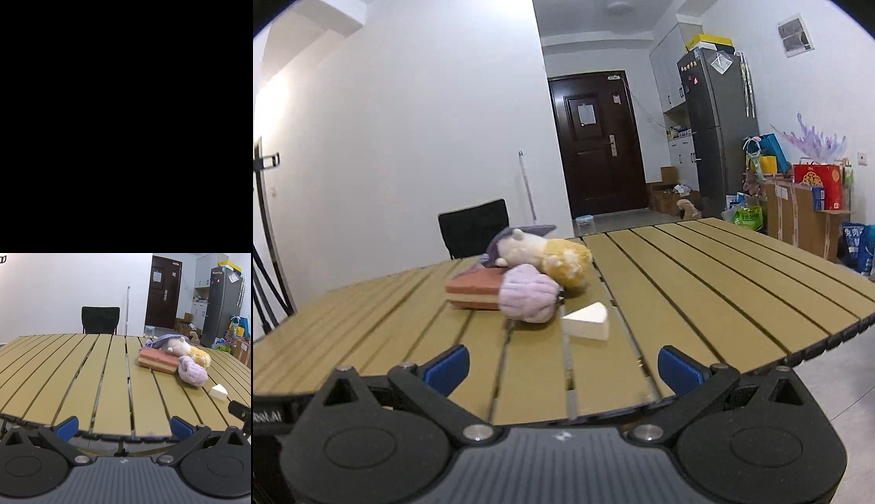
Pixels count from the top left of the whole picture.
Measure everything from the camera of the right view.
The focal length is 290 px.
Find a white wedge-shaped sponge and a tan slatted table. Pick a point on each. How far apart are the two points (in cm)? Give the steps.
White wedge-shaped sponge: at (587, 321), depth ≈ 25.6 cm
Tan slatted table: at (719, 279), depth ≈ 32.5 cm
Offset in the image plane ≈ 17.8 cm
Depth offset = 32.5 - 25.6 = 6.9 cm
Distance = √(offset in the image plane² + depth offset²) = √(17.8² + 6.9²) = 19.1 cm
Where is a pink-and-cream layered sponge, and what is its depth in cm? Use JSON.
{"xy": [473, 291], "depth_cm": 35.5}
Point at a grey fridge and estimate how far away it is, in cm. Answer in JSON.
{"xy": [718, 128], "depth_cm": 205.2}
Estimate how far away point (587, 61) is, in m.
3.285
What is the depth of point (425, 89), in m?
1.473
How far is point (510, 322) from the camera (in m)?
0.321
